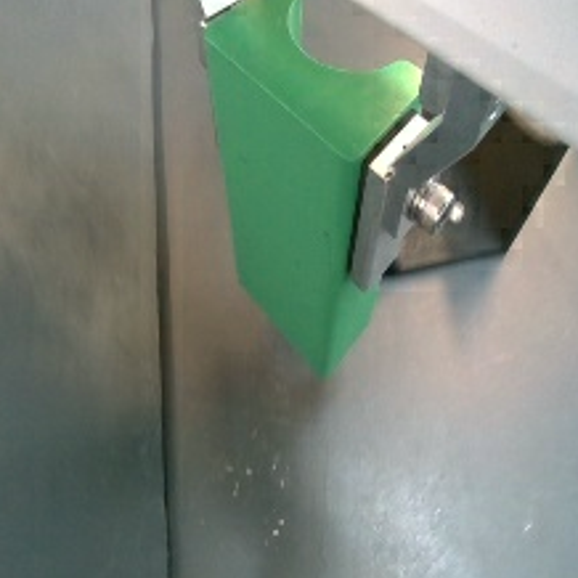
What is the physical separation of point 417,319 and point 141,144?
0.659 feet

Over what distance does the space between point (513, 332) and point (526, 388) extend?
0.03 metres

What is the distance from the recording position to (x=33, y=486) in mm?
155

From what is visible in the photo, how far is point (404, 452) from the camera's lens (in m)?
0.22

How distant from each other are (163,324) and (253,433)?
73 millimetres

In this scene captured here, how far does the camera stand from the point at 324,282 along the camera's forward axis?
14.8 cm

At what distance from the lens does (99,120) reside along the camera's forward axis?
0.840ft

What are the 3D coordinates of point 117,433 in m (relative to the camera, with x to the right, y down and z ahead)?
(-0.078, 0.050, 0.189)

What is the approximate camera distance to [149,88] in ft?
1.02

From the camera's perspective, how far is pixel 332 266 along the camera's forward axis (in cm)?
13.9

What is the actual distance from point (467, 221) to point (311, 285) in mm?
167

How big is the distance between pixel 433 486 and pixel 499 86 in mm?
181

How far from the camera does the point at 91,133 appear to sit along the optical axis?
24.6 cm

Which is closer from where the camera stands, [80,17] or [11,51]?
[11,51]

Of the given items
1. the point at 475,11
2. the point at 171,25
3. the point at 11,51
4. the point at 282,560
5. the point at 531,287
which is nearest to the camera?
the point at 475,11

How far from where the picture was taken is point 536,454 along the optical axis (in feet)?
0.72

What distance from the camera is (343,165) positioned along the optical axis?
109 mm

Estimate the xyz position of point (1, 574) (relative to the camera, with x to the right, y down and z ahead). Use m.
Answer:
(-0.097, 0.072, 0.139)

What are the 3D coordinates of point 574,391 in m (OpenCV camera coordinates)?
(0.161, 0.043, 0.237)

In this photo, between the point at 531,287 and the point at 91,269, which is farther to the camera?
the point at 531,287

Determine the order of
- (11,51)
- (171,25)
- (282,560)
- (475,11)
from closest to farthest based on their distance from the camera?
(475,11) → (282,560) → (11,51) → (171,25)

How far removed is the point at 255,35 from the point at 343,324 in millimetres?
90
